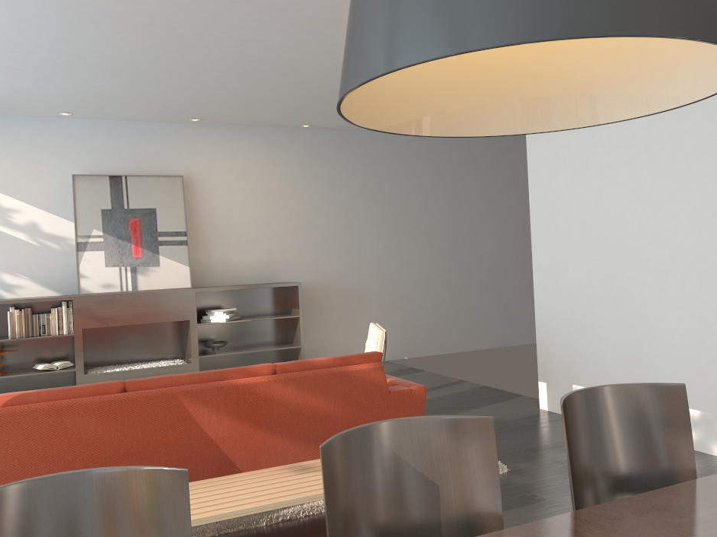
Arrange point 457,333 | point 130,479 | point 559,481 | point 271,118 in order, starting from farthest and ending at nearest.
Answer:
point 457,333 > point 271,118 > point 559,481 > point 130,479

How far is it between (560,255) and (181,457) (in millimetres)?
3563

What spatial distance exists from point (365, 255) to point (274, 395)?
18.6 feet

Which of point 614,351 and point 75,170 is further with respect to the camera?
point 75,170

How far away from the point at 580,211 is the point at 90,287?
16.8 ft

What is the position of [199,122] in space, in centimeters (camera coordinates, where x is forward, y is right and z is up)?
(811, -192, 176)

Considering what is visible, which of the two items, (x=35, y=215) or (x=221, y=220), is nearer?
(x=35, y=215)

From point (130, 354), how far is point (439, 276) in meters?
4.38

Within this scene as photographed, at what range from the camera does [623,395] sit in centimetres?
205

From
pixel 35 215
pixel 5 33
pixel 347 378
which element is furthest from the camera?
pixel 35 215

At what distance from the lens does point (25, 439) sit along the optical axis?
3.08 m

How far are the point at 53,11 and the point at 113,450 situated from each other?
2997 mm

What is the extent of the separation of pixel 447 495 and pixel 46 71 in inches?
218

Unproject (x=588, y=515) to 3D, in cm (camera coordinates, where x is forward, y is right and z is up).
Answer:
(171, 58, -62)

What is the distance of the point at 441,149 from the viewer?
9.66 m

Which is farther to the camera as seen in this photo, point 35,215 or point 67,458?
point 35,215

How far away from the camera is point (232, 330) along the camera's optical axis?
8.22 metres

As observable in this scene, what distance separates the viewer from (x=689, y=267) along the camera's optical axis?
449 centimetres

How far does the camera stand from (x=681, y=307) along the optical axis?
15.0 feet

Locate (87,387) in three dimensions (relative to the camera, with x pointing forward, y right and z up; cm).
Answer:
(325, -130, -57)

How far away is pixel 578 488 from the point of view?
188 cm

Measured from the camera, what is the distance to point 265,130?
857 centimetres

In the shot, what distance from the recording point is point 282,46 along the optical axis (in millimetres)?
5440
